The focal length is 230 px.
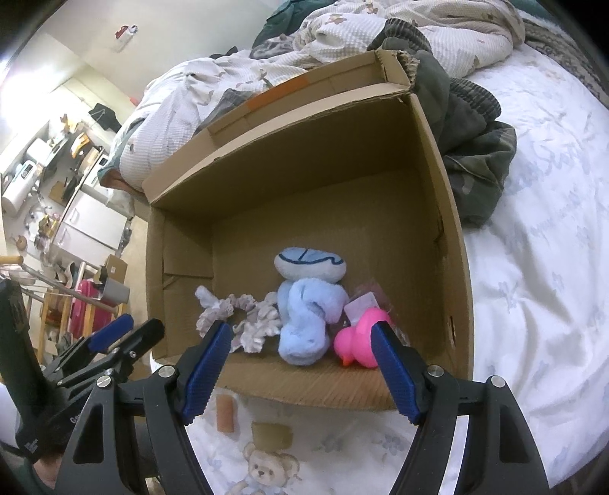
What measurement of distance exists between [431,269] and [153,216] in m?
0.296

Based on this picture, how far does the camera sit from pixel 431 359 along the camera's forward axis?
164 mm

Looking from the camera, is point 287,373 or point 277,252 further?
point 277,252

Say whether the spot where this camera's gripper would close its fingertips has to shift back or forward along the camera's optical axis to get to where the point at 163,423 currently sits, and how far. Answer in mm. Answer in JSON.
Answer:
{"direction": "back", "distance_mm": 81}

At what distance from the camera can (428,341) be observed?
0.571 ft

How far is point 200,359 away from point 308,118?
0.152 metres

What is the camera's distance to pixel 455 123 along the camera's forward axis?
0.519ft

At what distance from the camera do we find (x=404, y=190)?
0.200m

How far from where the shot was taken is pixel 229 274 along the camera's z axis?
291mm

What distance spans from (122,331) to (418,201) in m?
0.315

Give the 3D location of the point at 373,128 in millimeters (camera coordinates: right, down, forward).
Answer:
(52, -98, 144)

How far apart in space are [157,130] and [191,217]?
0.347 meters

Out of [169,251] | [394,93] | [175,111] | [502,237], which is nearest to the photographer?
[394,93]

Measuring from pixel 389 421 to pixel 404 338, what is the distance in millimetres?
78

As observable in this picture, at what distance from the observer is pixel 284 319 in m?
0.209

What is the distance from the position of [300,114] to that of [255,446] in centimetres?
31.6

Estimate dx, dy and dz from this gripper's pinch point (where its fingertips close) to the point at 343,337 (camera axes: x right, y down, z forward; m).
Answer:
(0.030, 0.021, 0.046)

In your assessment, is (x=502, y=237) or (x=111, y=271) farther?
(x=111, y=271)

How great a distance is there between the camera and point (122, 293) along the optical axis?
4.719 ft

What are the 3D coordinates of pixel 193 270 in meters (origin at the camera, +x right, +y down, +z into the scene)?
(-0.140, 0.008, 0.277)

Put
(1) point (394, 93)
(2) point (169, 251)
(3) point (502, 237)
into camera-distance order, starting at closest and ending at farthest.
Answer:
(1) point (394, 93) < (3) point (502, 237) < (2) point (169, 251)

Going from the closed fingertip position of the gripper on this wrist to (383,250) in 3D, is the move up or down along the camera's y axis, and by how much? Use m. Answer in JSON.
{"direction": "up", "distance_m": 0.048}

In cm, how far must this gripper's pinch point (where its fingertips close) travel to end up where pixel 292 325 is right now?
5.2

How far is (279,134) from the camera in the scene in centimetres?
14.9

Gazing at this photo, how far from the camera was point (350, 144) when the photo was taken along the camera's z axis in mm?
166

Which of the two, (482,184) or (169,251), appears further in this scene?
(169,251)

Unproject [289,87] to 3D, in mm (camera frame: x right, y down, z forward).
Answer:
(-18, -244, 256)
